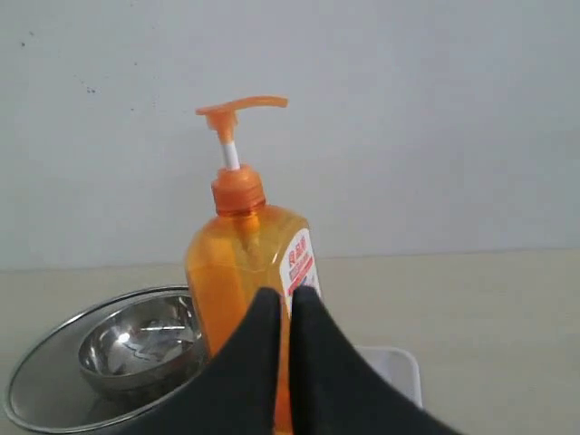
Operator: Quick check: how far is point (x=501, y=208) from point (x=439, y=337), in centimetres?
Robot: It comes to 23.8 cm.
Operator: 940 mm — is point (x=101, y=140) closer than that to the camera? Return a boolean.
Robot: true
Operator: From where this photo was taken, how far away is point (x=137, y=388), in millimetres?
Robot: Point (x=137, y=388) sits about 412 mm away.
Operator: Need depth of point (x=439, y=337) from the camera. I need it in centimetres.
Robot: Depth: 51.6 cm.
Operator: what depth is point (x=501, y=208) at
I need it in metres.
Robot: It's 0.649 m away.
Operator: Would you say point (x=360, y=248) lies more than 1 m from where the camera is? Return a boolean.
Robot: false
